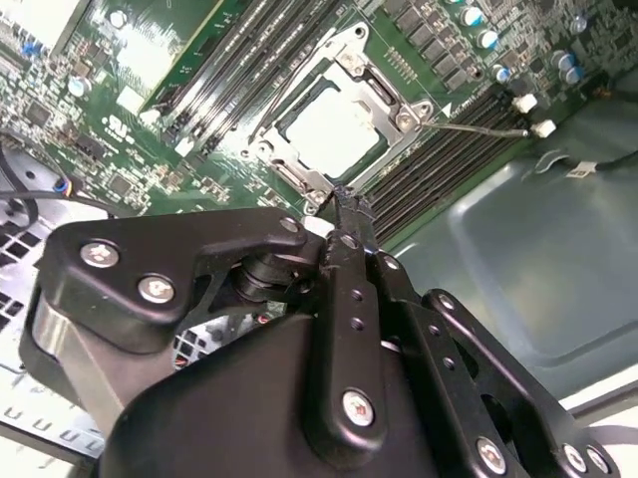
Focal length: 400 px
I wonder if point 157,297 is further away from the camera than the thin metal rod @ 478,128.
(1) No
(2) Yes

1

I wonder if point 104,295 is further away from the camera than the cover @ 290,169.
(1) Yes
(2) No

2

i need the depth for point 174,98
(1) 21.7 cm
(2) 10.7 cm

1

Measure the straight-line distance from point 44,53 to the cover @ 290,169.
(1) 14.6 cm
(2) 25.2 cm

1

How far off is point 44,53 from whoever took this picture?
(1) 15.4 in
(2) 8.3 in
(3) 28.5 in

2

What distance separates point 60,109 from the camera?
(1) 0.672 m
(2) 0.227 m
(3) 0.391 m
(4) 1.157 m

2

